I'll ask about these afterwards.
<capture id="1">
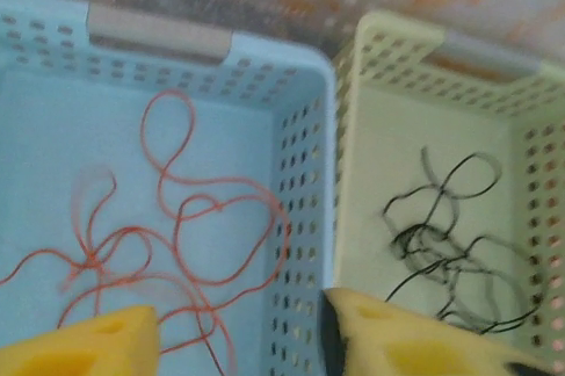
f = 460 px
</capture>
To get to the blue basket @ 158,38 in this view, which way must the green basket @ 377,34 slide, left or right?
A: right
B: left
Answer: B
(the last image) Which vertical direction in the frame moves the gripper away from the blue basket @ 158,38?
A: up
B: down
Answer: B
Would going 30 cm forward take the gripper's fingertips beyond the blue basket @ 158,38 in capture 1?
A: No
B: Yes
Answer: B
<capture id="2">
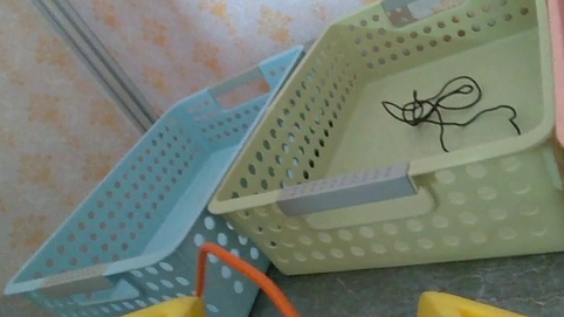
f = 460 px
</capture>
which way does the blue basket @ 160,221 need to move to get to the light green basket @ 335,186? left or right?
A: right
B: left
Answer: A
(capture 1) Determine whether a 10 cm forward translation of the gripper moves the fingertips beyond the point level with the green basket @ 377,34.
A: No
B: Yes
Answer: A
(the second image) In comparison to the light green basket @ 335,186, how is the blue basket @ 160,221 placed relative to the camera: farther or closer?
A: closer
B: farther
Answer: B
